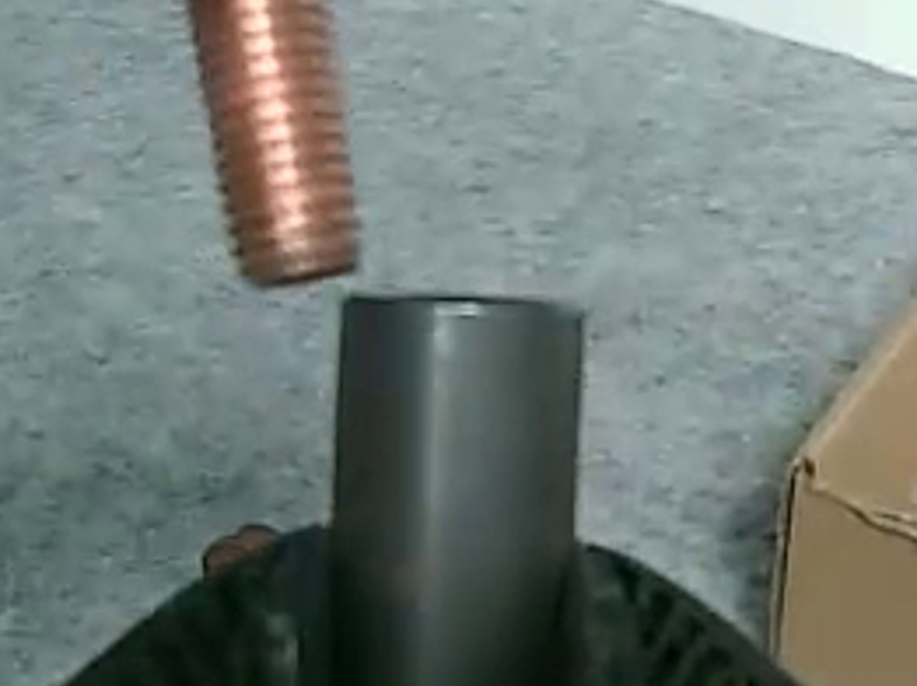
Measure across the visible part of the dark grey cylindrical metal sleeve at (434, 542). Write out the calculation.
Physical size: about 1.7 cm
Endpoints: (330, 539), (575, 547)
Apparent size = sqrt((575 - 330)^2 + (547 - 539)^2) = 245 px
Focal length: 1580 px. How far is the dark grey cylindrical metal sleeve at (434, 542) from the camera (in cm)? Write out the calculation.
Depth = focal length * physical size / apparent size = 1580 * 1.7 / 245 = 11.0 cm
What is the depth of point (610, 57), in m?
0.55
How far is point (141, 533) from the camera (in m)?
0.33
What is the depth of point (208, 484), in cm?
34.7
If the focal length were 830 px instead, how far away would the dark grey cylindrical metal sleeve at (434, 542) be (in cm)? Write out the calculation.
Depth = focal length * physical size / apparent size = 830 * 1.7 / 245 = 5.8 cm
